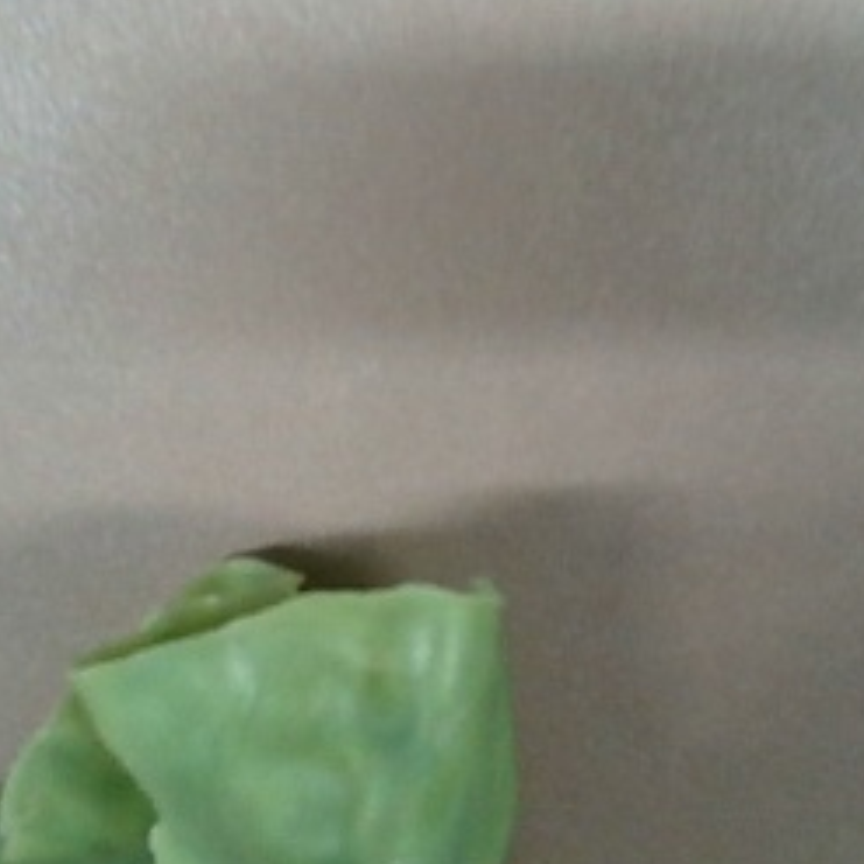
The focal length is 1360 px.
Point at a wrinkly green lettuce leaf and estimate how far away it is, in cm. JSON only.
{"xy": [274, 771], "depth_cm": 13.0}
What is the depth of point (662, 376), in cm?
15.5
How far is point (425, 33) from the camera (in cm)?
14.5
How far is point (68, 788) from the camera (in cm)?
14.4
